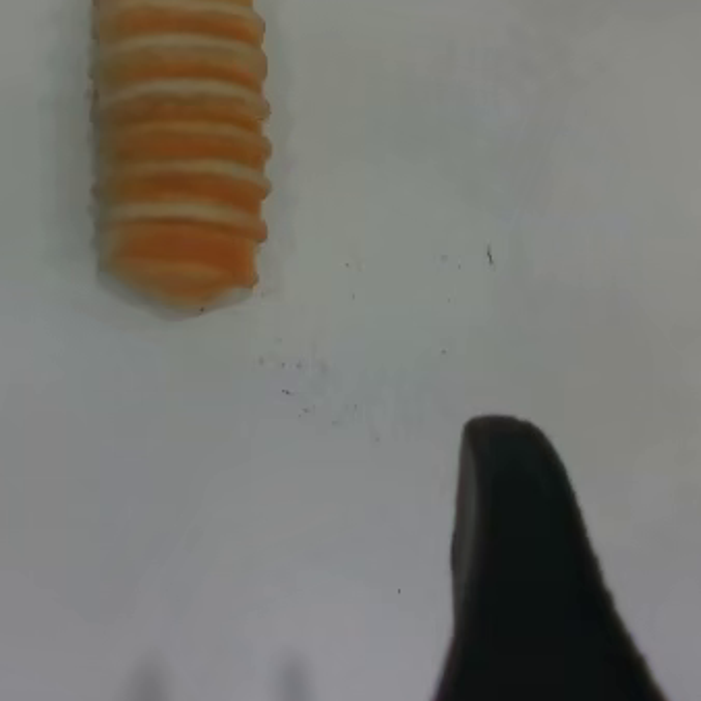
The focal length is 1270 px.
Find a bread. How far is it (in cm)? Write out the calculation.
Location: (179, 30)
Opposite edges: (96, 116), (266, 116)
Apparent span = 266 − 96 = 170 px
Physical span ≈ 5.7 cm
Depth = focal length × physical span / apparent span = 1270 × 5.7 / 170 = 42.6 cm
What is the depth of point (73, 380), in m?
0.426
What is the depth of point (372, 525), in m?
0.413
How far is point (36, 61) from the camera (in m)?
0.470
